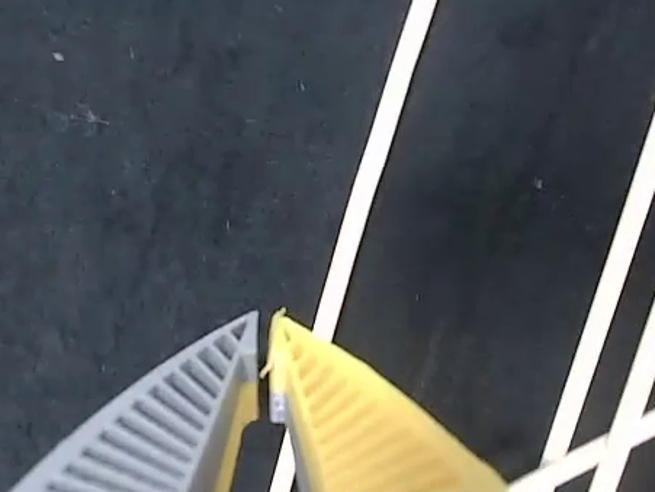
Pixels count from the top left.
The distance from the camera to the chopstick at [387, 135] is 16.9 cm.
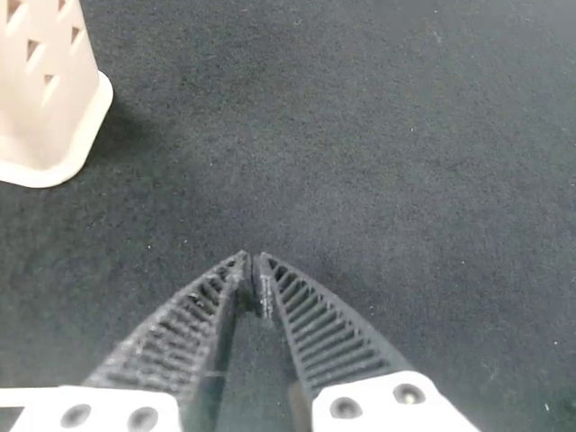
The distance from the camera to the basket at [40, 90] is 15.8 cm.
